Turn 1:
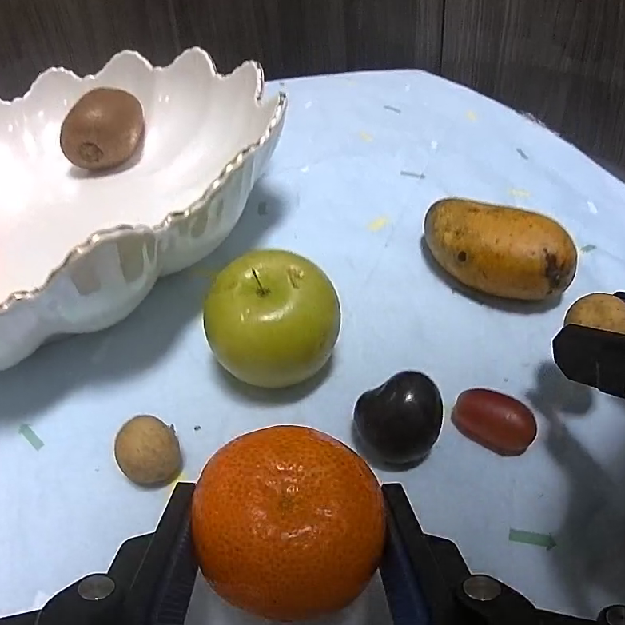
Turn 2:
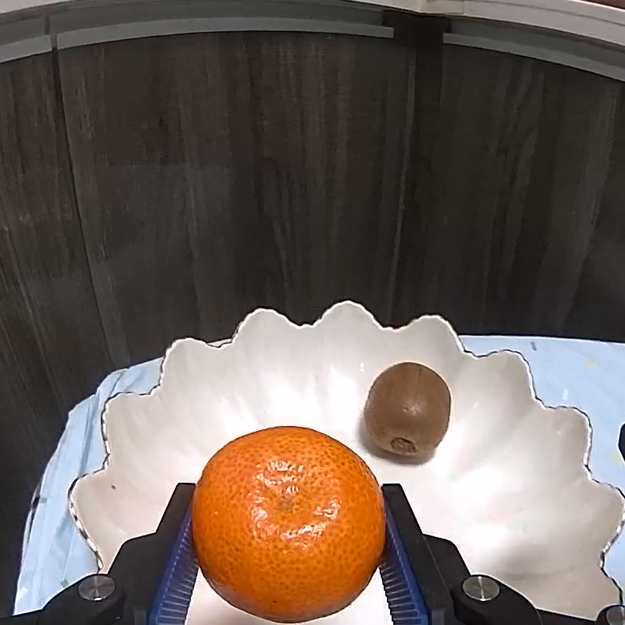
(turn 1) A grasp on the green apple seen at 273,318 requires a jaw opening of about 0.046 m.
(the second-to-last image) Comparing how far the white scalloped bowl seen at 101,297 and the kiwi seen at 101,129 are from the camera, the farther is the kiwi.
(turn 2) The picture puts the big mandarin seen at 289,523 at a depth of 0.092 m.
